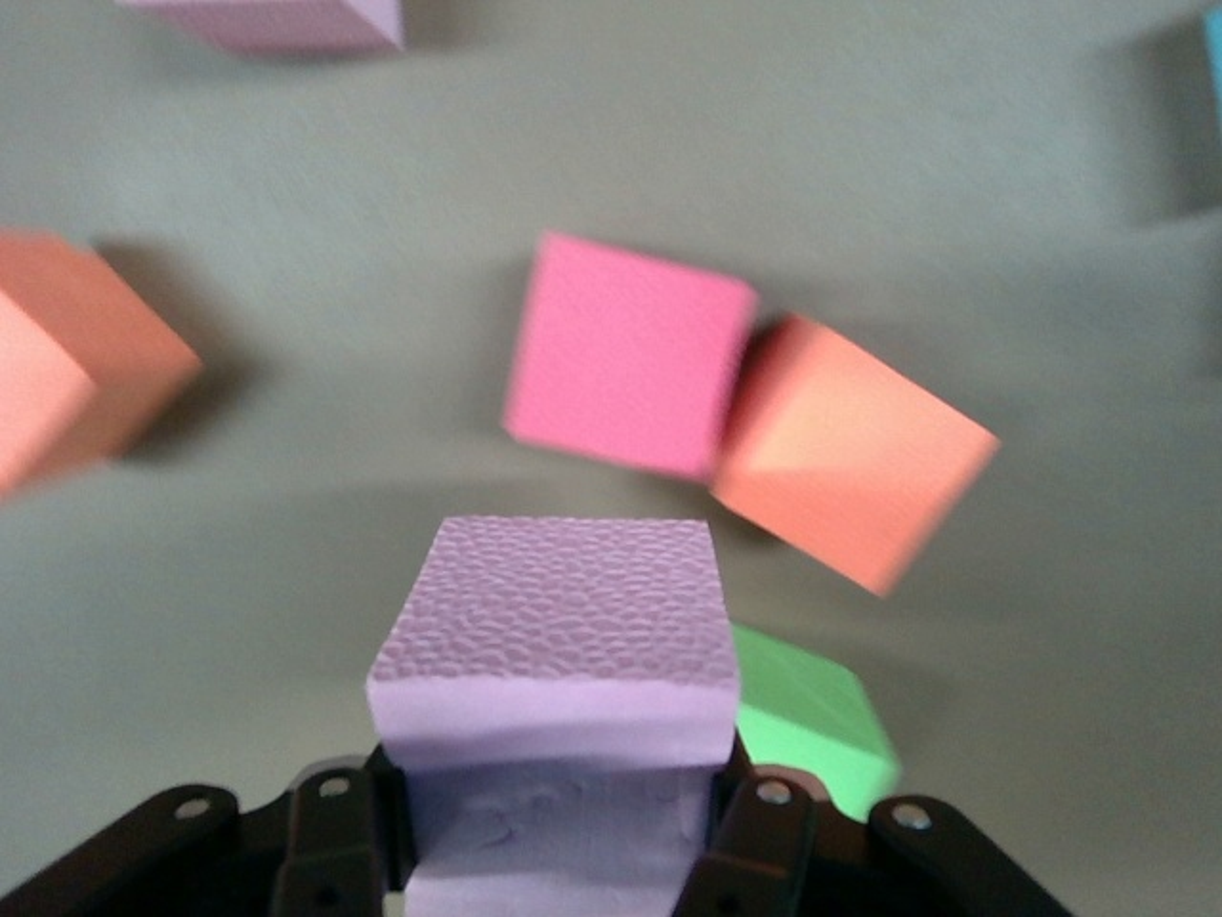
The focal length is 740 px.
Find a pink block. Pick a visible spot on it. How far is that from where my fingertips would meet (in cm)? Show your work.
Where the fingertips would meet: at (570, 746), depth ≈ 16.4 cm
Pink block: at (634, 339), depth ≈ 21.1 cm
Forward = object depth − fingertip depth = 21.1 − 16.4 = 4.7 cm
Right of the fingertips ≈ 1.5 cm
Down from the fingertips ≈ -9.9 cm
Distance = √(forward² + right² + down²) = √(4.7² + 1.5² + (-9.9)²) = 11.1 cm
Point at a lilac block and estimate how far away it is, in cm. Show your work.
Position in the image: (548, 639)
Edges: (384, 646), (729, 642)
Size in pixels = √((729 − 384)² + (646 − 642)²) = 345 px
True size ≈ 5.8 cm
Distance = focal length × true size / size in pixels = 740 × 5.8 / 345 = 12.4 cm
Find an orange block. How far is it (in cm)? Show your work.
Position in the image: (846, 459)
Edges: (786, 540), (894, 373)
Size in pixels = √((894 − 786)² + (540 − 373)²) = 199 px
True size ≈ 5.8 cm
Distance = focal length × true size / size in pixels = 740 × 5.8 / 199 = 21.6 cm
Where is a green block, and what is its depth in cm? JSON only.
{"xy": [808, 717], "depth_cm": 25.1}
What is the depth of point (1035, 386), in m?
0.27
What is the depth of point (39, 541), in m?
0.30
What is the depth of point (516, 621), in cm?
12.9
